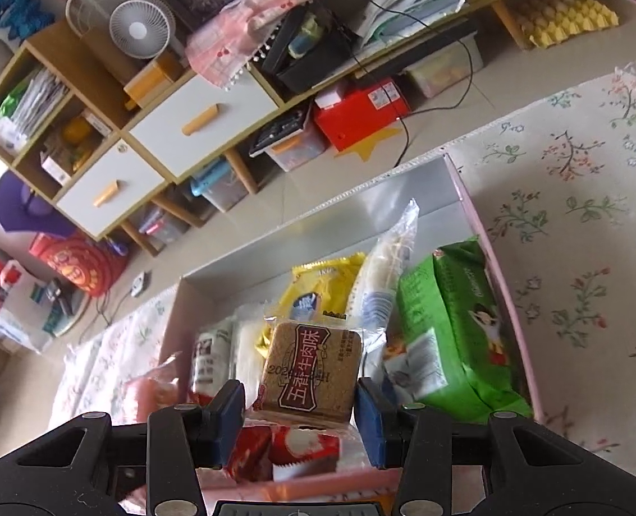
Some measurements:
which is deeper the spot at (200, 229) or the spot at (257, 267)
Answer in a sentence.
That would be the spot at (200, 229).

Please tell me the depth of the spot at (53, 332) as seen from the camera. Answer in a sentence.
The spot at (53, 332) sits about 157.2 cm away.

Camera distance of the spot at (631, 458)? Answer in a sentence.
It's 13.8 cm away.

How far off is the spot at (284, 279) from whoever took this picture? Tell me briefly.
35.3 cm from the camera.

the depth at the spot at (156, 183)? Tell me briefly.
Maybe 114.4 cm.

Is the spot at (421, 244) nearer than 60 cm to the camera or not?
yes

